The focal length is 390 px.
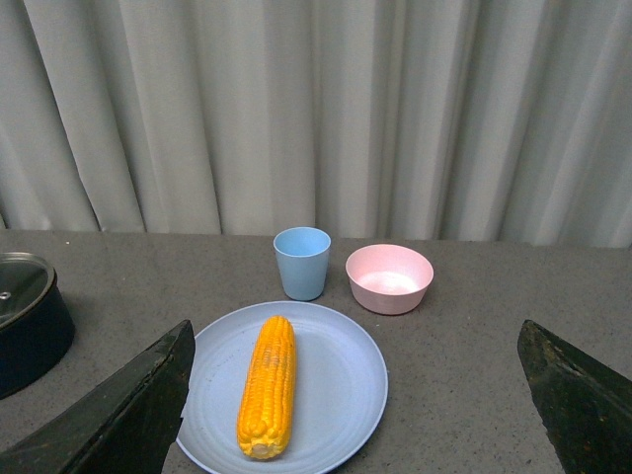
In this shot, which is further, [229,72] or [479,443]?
[229,72]

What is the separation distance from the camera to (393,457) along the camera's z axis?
35.9 cm

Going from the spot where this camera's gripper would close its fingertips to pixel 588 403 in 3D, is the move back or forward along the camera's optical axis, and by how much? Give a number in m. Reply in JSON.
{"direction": "back", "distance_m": 0.024}

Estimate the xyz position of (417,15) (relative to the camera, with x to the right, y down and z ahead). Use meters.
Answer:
(0.142, -0.319, 0.549)

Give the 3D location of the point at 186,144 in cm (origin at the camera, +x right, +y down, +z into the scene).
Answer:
(-20.9, -15.6, 62.8)

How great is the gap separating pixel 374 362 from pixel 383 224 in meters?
0.347

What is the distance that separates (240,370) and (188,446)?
10.7cm

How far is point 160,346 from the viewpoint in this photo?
8.6cm

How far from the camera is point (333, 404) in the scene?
40.3 cm

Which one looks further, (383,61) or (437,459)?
(383,61)

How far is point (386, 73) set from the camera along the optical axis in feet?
1.922

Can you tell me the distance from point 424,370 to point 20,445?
43.7 cm

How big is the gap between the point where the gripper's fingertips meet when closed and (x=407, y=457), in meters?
0.322

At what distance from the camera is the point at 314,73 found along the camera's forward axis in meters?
0.591

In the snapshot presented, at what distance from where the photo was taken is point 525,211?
693mm

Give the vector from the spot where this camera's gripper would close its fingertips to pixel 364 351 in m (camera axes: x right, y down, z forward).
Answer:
(0.047, 0.101, 0.344)

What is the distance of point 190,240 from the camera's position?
707mm

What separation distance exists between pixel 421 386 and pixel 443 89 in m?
0.419

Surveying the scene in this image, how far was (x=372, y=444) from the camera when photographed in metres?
0.370

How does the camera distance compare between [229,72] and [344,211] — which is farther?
[344,211]

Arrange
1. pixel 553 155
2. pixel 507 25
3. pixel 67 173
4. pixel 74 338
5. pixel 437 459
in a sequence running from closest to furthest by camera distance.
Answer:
pixel 437 459 < pixel 74 338 < pixel 507 25 < pixel 553 155 < pixel 67 173

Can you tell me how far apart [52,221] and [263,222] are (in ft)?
1.303

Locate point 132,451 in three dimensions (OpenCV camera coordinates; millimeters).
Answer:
(-34, 39, 73)

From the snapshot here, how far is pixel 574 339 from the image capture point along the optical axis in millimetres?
487

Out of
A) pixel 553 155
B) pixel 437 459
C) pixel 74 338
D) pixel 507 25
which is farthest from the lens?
pixel 553 155

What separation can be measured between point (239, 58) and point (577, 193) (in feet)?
1.920

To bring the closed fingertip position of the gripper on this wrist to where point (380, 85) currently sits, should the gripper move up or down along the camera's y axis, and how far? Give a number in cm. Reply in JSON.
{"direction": "up", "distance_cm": 25.7}
